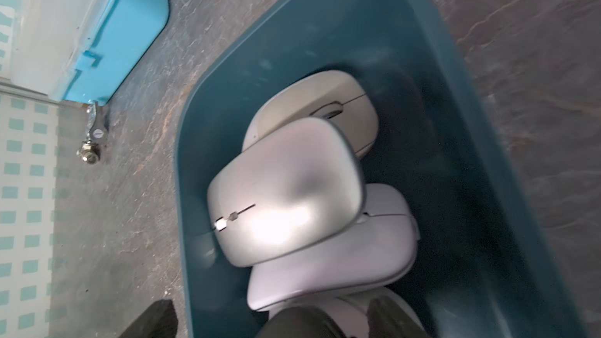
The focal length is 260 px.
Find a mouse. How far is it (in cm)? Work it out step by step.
Location: (329, 96)
Edges: (259, 108), (377, 115)
Size in the image = sqrt((377 - 259)**2 + (115 - 108)**2) = 118 px
True size ~ 7.1 cm
Depth = focal length * true size / size in the image = 260 * 7.1 / 118 = 15.6 cm
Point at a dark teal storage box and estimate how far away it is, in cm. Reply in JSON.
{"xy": [358, 21], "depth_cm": 13.5}
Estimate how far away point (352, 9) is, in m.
0.13
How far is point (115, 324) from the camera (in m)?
0.38
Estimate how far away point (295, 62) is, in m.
0.17
